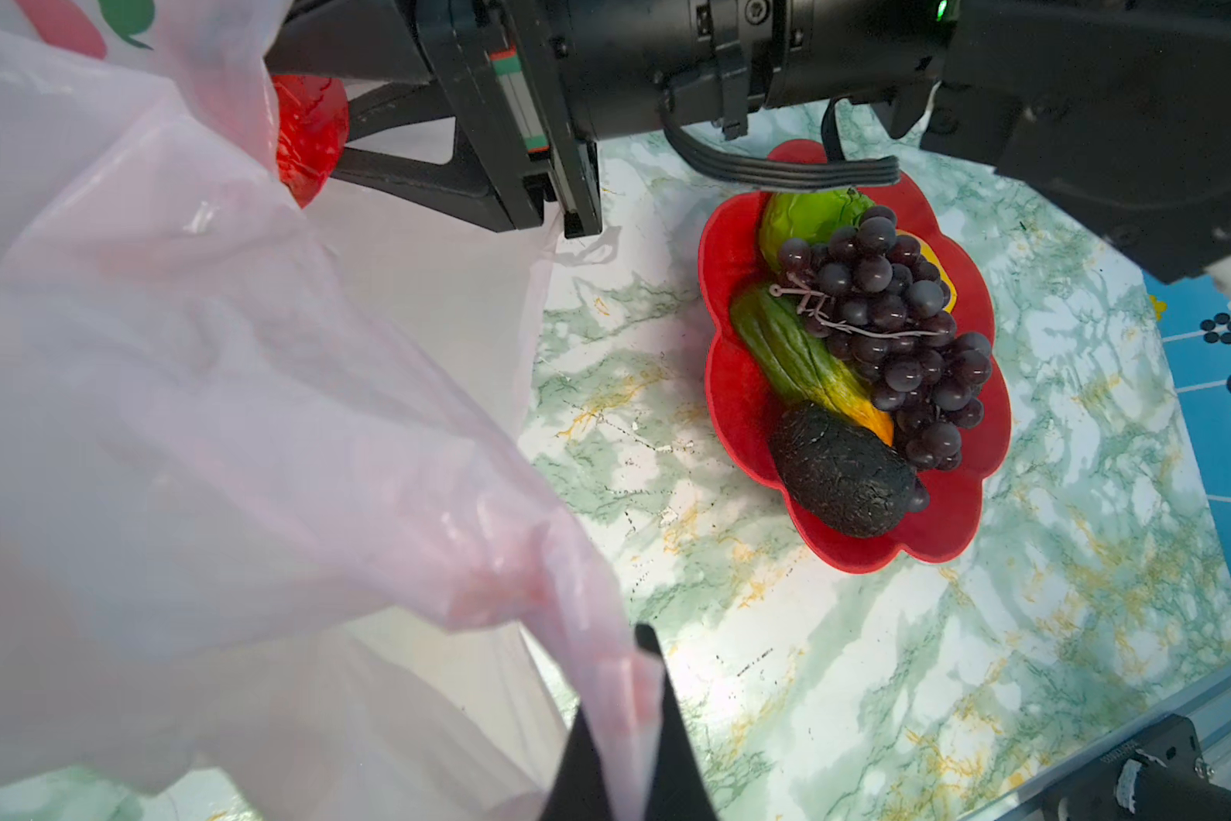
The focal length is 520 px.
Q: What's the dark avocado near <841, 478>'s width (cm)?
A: Approx. 5.3 centimetres.
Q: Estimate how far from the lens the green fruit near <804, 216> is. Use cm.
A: Approx. 30.6 centimetres.
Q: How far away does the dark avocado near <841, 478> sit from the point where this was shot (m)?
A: Approx. 0.279 metres.
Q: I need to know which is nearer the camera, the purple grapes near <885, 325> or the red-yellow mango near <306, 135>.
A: The red-yellow mango.
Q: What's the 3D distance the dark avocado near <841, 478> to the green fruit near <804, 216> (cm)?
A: Approx. 14.1 centimetres.
